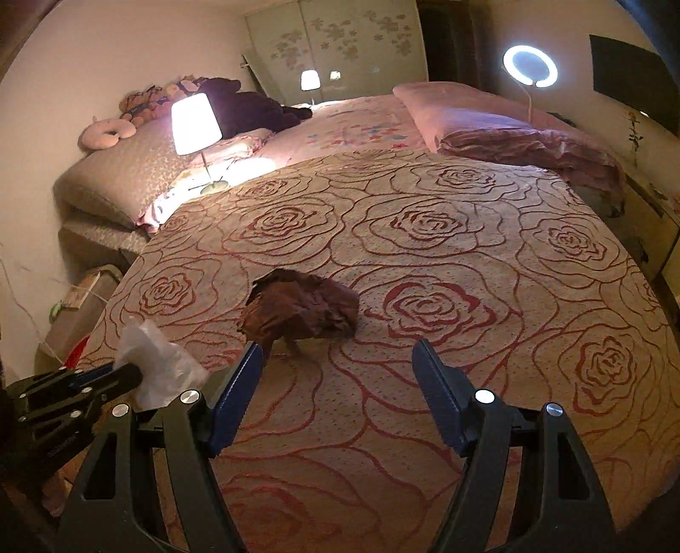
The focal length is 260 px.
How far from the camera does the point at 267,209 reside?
285 mm

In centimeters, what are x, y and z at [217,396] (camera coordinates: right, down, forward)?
(-4.0, 3.9, 7.5)

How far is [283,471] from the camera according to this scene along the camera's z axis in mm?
105

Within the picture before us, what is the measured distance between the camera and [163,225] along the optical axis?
12.63 inches

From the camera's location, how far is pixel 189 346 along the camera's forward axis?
16.8 cm

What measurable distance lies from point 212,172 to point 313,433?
1124 millimetres

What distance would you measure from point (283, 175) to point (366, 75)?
3420 mm

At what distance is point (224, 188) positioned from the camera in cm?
36.8

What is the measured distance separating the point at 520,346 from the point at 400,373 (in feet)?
0.255

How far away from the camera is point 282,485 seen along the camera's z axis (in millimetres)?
99

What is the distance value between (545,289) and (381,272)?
0.423ft

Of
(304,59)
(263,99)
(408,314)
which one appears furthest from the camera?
(304,59)

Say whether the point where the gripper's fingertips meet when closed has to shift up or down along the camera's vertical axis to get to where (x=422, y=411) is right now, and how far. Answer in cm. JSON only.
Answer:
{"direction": "down", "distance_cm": 3.0}

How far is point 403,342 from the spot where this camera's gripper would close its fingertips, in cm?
4.1

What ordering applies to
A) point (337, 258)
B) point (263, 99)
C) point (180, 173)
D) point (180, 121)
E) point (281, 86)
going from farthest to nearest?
point (281, 86) → point (263, 99) → point (180, 173) → point (180, 121) → point (337, 258)

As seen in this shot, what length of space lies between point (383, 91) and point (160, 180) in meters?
3.088

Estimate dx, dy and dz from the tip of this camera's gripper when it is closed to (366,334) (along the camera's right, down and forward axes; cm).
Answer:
(1.6, -0.4, 2.7)

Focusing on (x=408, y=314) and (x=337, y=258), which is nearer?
(x=408, y=314)

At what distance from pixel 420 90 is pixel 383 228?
1.462 metres

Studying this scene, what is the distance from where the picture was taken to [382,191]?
27.4 cm

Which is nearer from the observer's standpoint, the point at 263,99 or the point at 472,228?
the point at 472,228

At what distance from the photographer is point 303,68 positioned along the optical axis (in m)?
2.601

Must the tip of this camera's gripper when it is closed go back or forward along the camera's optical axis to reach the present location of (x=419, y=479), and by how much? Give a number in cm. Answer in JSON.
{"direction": "back", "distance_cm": 3.7}

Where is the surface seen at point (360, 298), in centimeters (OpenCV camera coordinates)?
(1.4, 1.2, 16.3)

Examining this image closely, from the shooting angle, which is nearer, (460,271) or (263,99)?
(460,271)

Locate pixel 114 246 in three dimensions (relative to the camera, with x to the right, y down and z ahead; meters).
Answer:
(-0.852, -0.126, 0.723)

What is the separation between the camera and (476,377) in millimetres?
122
